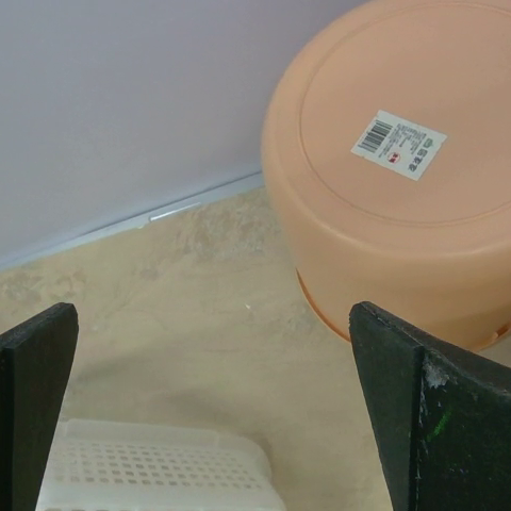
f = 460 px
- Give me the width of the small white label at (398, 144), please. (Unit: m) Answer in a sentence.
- The span of the small white label at (398, 144) from edge to edge is 0.04 metres.
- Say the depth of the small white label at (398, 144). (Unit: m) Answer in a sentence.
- The small white label at (398, 144) appears at a camera distance of 0.26 metres.
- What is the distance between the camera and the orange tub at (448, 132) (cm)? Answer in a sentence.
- The range from the camera to the orange tub at (448, 132) is 25 centimetres.
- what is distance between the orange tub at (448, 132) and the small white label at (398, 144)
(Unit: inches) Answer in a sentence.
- The direct distance between the orange tub at (448, 132) and the small white label at (398, 144) works out to 1 inch.
